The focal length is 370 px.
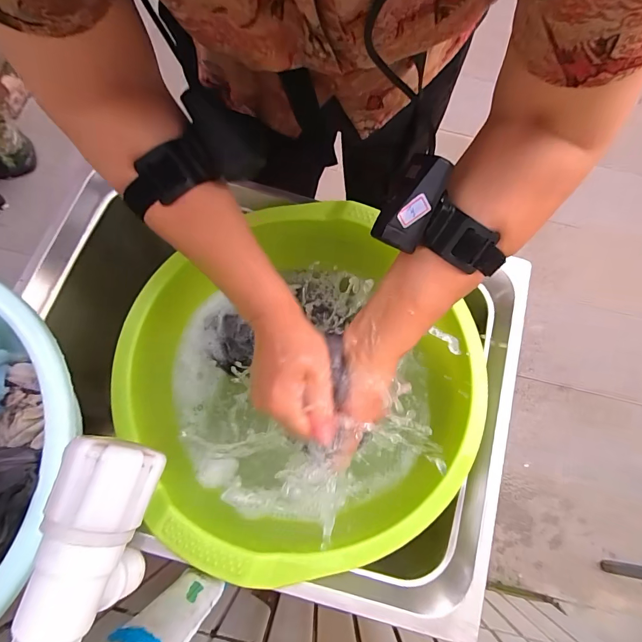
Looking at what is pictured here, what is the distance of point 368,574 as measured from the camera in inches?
14.80

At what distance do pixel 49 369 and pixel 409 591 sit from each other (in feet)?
1.264

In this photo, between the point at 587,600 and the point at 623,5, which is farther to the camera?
the point at 587,600

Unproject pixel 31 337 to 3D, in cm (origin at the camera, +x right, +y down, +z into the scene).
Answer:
(-22.9, 1.4, 30.0)

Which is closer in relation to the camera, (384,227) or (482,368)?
(384,227)

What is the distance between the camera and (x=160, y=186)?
11.31 inches

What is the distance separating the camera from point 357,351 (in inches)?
12.92

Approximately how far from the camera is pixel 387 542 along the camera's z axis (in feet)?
1.154

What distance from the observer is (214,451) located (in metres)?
0.361

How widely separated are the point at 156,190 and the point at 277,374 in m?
0.171

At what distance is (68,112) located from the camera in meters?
0.267

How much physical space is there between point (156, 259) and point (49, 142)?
50.05 inches

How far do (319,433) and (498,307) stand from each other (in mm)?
286

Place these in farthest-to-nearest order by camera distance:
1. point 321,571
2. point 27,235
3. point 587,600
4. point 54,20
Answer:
point 27,235 > point 587,600 > point 321,571 > point 54,20

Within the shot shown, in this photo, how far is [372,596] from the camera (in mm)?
355

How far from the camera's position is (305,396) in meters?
0.313

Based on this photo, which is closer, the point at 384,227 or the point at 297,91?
the point at 384,227

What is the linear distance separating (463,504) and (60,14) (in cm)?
50.7

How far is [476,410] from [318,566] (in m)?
0.229

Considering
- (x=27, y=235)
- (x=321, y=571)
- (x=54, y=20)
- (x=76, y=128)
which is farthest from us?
(x=27, y=235)

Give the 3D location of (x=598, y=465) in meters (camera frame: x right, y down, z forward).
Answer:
(0.987, 0.512, 1.241)

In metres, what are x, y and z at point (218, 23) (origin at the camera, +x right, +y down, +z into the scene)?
(-0.064, -0.187, 0.242)

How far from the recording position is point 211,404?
1.597 ft
